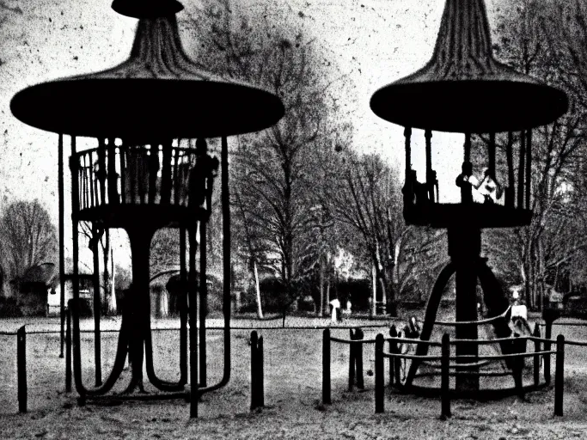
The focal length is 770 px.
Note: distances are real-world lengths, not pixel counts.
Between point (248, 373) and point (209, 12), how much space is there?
289 inches

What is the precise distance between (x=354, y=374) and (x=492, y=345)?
3.28m

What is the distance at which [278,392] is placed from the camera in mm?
10788

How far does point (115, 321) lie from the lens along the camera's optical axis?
78.3 feet

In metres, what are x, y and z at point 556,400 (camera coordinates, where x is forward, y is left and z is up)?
(8.73, -2.95, -2.03)

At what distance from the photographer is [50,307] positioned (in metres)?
28.8

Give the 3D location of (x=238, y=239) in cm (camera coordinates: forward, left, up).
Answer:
(2281, 164, -57)

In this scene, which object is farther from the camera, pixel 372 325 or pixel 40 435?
pixel 372 325

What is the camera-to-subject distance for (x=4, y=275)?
24.9 meters

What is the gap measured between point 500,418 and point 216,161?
4.40 metres

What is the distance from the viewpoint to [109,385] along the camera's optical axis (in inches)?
364

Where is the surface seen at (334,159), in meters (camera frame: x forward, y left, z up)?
(22.91, -1.22, 1.80)

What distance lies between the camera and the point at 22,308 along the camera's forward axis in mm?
27689

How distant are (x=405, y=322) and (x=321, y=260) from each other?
3.23m

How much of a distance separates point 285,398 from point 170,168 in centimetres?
347

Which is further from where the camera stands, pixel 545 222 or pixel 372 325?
pixel 372 325

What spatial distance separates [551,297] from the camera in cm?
1640

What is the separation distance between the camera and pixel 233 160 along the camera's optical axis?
2240 cm

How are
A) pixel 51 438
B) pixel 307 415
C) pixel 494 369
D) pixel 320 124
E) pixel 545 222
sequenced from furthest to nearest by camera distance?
1. pixel 320 124
2. pixel 545 222
3. pixel 494 369
4. pixel 307 415
5. pixel 51 438

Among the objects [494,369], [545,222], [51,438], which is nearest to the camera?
[51,438]

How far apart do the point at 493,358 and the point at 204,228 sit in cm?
374

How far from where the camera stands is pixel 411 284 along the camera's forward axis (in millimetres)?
24167

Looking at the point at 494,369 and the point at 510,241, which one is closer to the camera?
the point at 494,369
